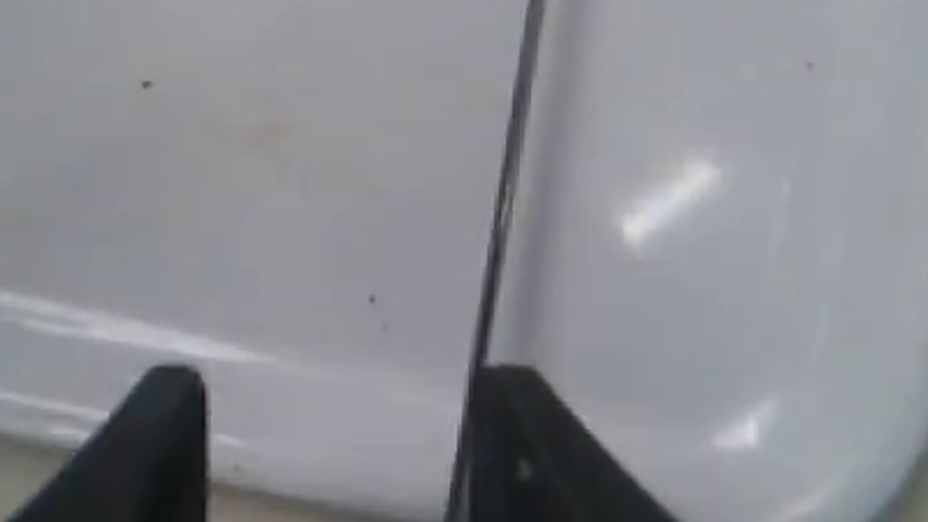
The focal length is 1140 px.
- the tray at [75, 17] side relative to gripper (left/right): Left.
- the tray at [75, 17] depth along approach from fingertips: 3 inches.
